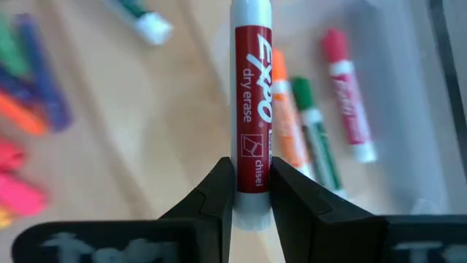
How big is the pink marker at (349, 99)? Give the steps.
Actual size ≈ 12.3 cm
Edges: (331, 28), (365, 162)
Size in pixels = √((365 - 331)² + (162 - 28)²) = 138 px
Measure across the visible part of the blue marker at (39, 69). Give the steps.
Actual size ≈ 8.9 cm
Edges: (19, 15), (62, 129)
Size in pixels = √((62 - 19)² + (129 - 15)²) = 122 px
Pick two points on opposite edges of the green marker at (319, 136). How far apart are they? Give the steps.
Actual size ≈ 1.8 cm
Edges: (308, 140), (327, 135)
Size in pixels = √((327 - 308)² + (140 - 135)²) = 20 px
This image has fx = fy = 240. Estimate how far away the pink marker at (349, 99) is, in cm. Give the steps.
Distance = focal length · actual size / size in pixels = 240 · 12.3 / 138 = 21.4 cm
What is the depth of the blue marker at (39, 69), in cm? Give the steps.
Distance = focal length · actual size / size in pixels = 240 · 8.9 / 122 = 17.5 cm
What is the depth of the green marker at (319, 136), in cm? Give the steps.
Distance = focal length · actual size / size in pixels = 240 · 1.8 / 20 = 21.6 cm
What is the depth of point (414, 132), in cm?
23.6
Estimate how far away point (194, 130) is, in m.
0.20
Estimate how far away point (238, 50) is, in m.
0.09
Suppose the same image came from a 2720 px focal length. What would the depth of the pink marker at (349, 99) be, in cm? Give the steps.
Distance = focal length · actual size / size in pixels = 2720 · 12.3 / 138 = 242.4 cm
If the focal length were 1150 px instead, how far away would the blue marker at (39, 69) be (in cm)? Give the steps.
Distance = focal length · actual size / size in pixels = 1150 · 8.9 / 122 = 83.9 cm
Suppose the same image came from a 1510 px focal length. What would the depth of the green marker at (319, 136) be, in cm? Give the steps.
Distance = focal length · actual size / size in pixels = 1510 · 1.8 / 20 = 135.9 cm
